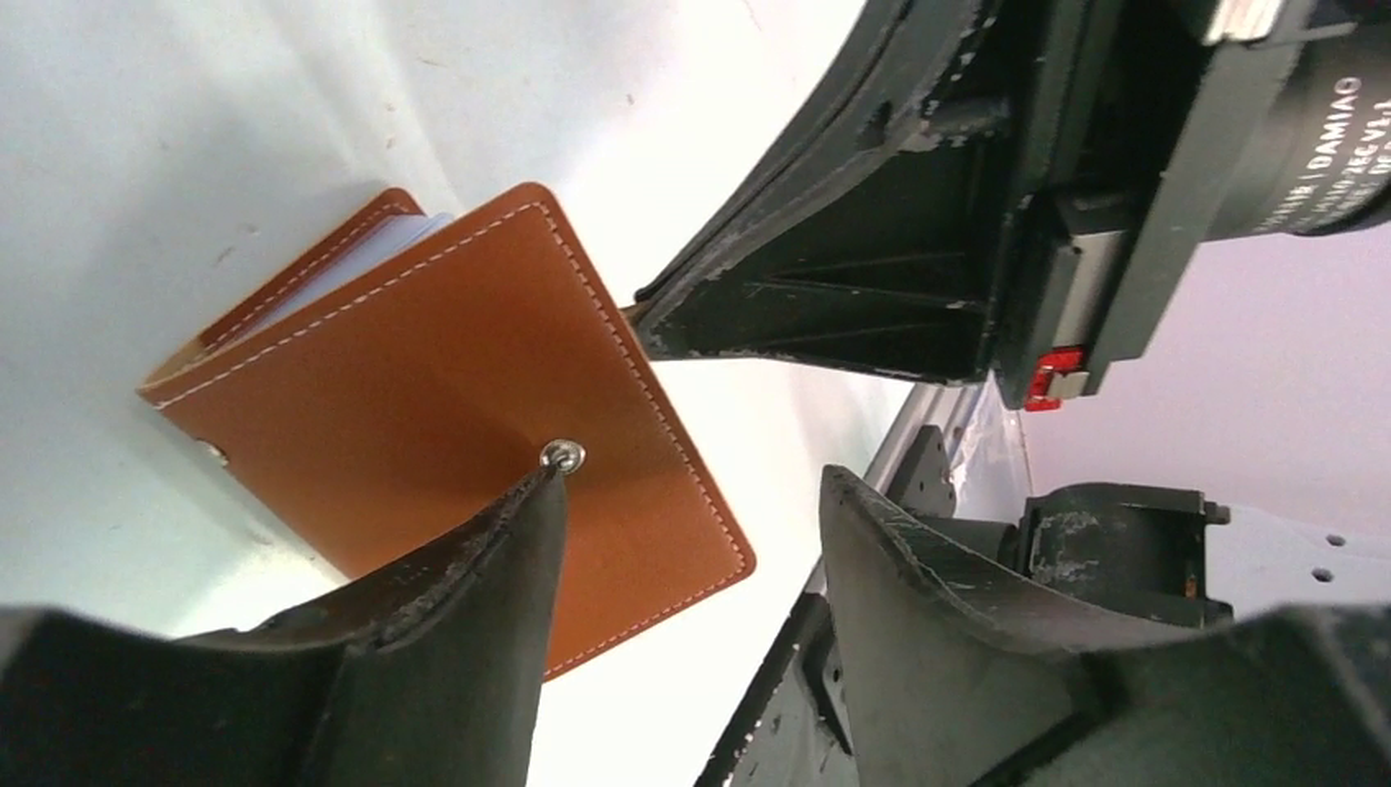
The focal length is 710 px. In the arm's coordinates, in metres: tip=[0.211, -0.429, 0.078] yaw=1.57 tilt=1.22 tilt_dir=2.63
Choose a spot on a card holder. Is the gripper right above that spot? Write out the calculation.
Card holder: at (379, 409)
Where the gripper would land: (659, 479)
Offset right in the picture ≈ -0.048 m
Offset up in the picture ≈ 0.015 m
Picture right, in the arm's axes = (cos(yaw), sin(yaw)) = (cos(1.57), sin(1.57)) = (0.001, 1.000)
Picture up, in the arm's axes = (-sin(yaw), cos(yaw)) = (-1.000, 0.001)
Move = offset right × picture right + offset up × picture up = -0.048 × (0.001, 1.000) + 0.015 × (-1.000, 0.001) = (-0.015, -0.048) m
New position = tip + move = (0.211, -0.429) + (-0.015, -0.048) = (0.196, -0.477) m
Distance to move = √((-0.015)² + (-0.048)²) = 0.050 m
Lined up (within 0.02 m)? 0.050 ≥ 0.02, so no
